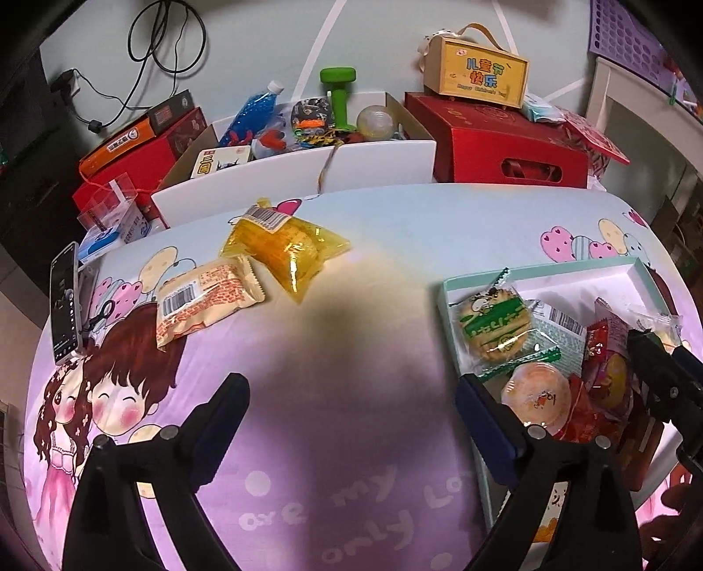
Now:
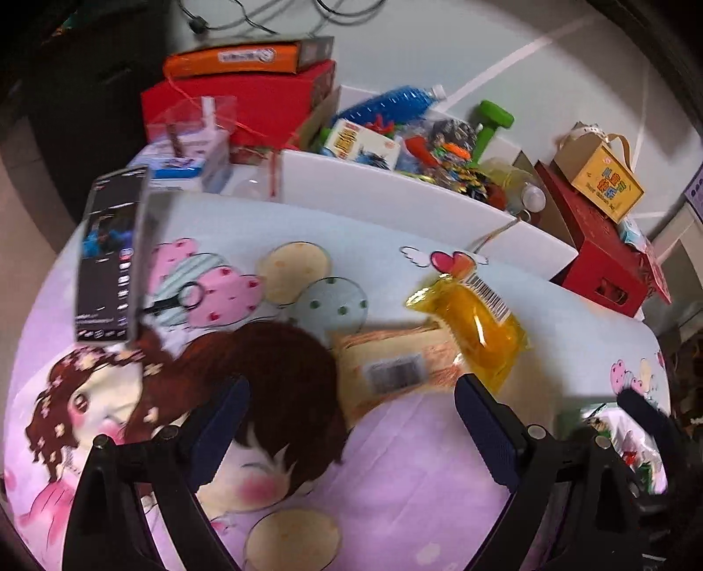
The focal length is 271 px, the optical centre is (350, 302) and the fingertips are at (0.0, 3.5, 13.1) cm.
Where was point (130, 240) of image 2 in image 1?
[72, 290]
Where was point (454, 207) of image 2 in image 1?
[273, 169]
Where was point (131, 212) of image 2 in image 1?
[71, 274]
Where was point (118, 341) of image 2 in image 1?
[72, 350]
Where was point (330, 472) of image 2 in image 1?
[169, 394]
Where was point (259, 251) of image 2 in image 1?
[141, 266]
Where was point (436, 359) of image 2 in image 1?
[208, 280]
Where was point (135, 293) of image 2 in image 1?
[78, 318]
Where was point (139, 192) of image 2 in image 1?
[73, 260]
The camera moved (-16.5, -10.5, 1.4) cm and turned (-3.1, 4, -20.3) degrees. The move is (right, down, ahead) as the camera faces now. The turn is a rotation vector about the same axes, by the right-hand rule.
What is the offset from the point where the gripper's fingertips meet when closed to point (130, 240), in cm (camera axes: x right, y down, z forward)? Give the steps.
Same point in image 1: (72, 290)
Lens distortion: too large to triangulate
Estimated depth: about 16.5 cm
Right of the camera: about -18.2 cm
Down from the camera: about -5.2 cm
Offset = (right, down, depth) - fingertips = (-18.2, -5.2, 16.5) - (0.0, 3.5, 13.1) = (-18.2, -8.7, 3.4) cm
Is that point where the fingertips would close? no
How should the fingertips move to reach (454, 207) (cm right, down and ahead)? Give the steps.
Same point in image 1: (273, 169)
Lens distortion: too large to triangulate
Estimated depth: about 27.1 cm
Right of the camera: about 11.5 cm
Down from the camera: about -10.5 cm
Offset = (right, down, depth) - fingertips = (11.5, -10.5, 27.1) - (0.0, 3.5, 13.1) = (11.5, -14.0, 14.0) cm
Is that point where the fingertips would close? no
